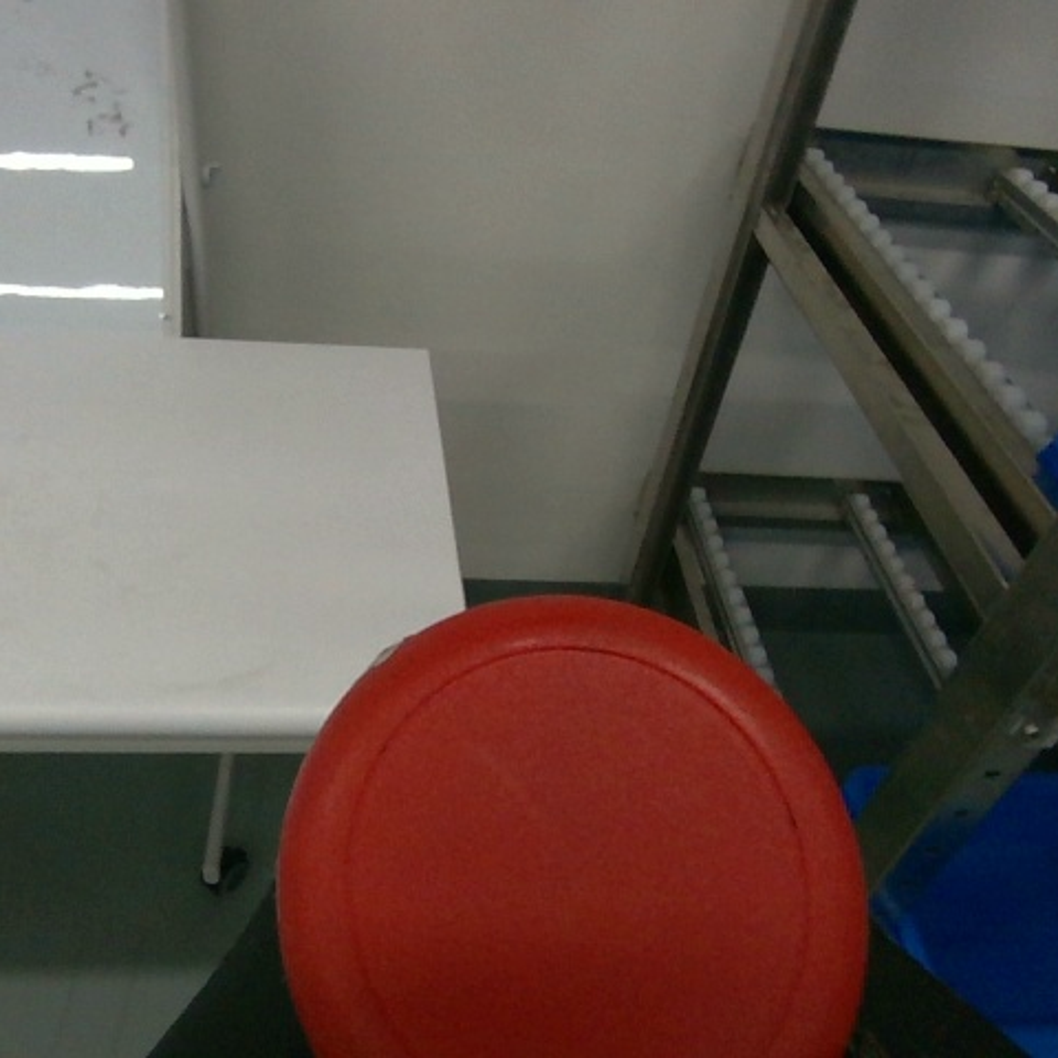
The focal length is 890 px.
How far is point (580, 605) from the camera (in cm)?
6.8
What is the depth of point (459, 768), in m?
0.065
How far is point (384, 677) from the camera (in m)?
0.068
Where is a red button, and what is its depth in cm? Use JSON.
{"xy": [571, 834], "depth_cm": 6.5}
